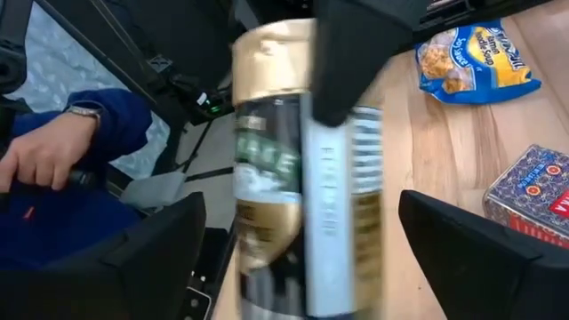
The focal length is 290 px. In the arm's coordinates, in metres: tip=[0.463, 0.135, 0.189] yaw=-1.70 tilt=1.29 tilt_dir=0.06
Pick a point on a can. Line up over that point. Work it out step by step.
Can: pixel (302, 179)
Spot straight below the gripper: (309, 207)
Gap right in the image ≈ 0.009 m, ignoring height (the point only appears left of the landing spot because of the viewpoint)
Gap up in the image ≈ -0.008 m, ignoring height (the point only appears above the landing spot because of the viewpoint)
Image right, in the arm's axes = (cos(yaw), sin(yaw)) = (cos(-1.70), sin(-1.70)) = (-0.129, -0.992)
Image up, in the arm's axes = (-sin(yaw), cos(yaw)) = (0.992, -0.129)
Move = gap right · image right + gap up · image up = 0.009 · (-0.129, -0.992) + (-0.008) · (0.992, -0.129) = (-0.009, -0.008) m
New position = tip + move = (0.463, 0.135) + (-0.009, -0.008) = (0.454, 0.127) m
Length of the move = √((-0.009)² + (-0.008)²) = 0.012 m
Lined up before the move (within 0.02 m)? 0.012 < 0.02, so yes
